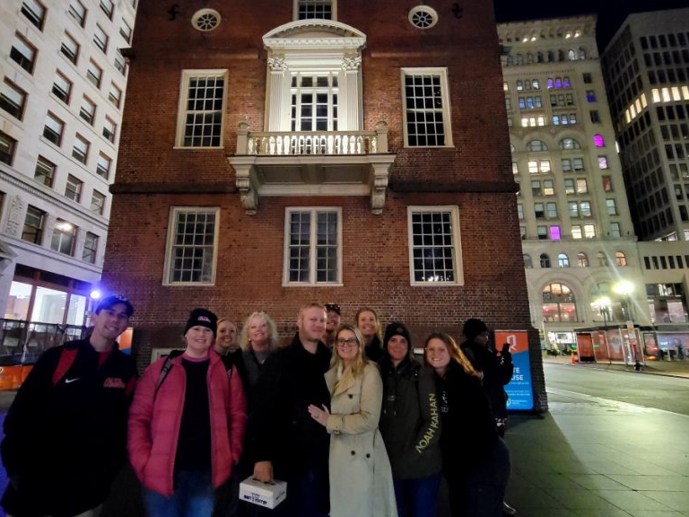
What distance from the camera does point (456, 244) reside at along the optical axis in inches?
445

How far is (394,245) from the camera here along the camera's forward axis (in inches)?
437

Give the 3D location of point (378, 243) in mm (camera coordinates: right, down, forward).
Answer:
(960, -433, 11091)

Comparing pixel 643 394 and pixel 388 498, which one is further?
pixel 643 394

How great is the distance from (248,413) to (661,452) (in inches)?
288

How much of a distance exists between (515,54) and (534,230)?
31896 millimetres

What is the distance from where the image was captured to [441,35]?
516 inches

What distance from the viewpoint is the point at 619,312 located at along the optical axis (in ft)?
182

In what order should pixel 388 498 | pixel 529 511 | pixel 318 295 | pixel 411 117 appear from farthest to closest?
pixel 411 117 > pixel 318 295 > pixel 529 511 > pixel 388 498

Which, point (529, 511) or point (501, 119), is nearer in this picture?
point (529, 511)

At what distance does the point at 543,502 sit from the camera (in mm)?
4585

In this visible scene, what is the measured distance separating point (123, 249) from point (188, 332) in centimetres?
950

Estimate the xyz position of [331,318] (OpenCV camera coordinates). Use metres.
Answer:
(-0.18, 0.76, 4.70)

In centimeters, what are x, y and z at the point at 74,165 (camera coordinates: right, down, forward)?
(-1856, -634, 2451)

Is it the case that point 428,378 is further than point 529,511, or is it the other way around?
point 529,511

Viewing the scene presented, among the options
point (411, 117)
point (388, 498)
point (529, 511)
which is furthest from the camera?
point (411, 117)

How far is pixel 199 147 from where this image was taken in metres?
11.7

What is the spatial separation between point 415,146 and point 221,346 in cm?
982

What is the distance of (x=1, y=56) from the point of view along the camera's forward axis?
63.5ft

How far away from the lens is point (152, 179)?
11426mm

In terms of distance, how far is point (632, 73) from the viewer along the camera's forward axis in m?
68.5

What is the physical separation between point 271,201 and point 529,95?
68271 mm

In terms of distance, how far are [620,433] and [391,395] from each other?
736 cm
